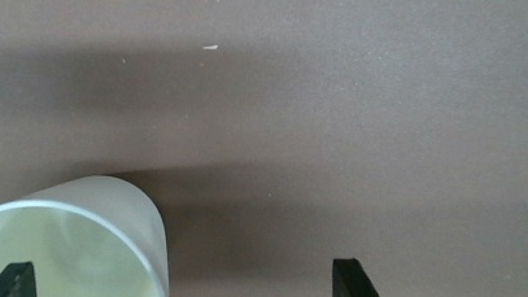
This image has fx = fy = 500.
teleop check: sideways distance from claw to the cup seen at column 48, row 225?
6.5 cm to the left
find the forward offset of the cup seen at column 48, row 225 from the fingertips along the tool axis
around 6.1 cm
